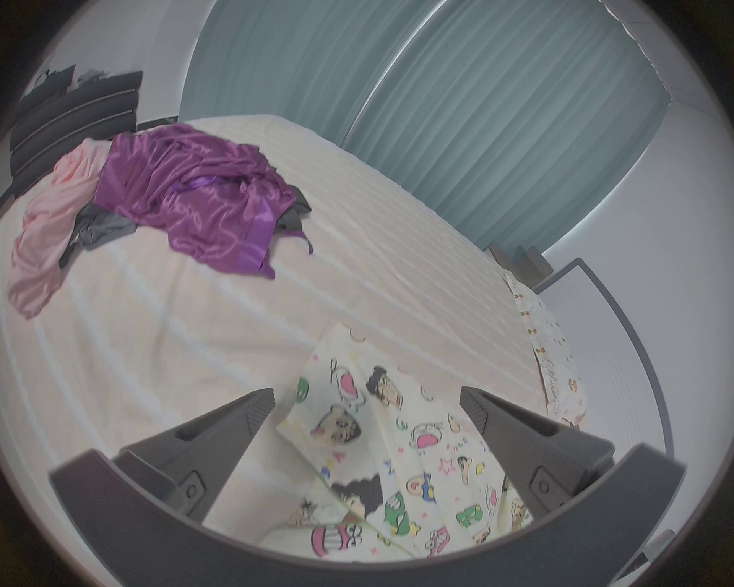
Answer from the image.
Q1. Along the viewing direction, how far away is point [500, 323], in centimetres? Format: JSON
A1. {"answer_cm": 58.4}

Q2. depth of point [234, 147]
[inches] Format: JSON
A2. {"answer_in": 9.0}

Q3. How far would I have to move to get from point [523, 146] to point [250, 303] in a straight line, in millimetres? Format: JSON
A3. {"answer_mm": 1549}

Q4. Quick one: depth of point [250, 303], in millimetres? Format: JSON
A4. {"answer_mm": 223}

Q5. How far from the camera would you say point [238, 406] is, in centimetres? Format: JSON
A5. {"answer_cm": 6.5}

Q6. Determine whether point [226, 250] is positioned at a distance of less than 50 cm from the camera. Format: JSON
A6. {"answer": true}

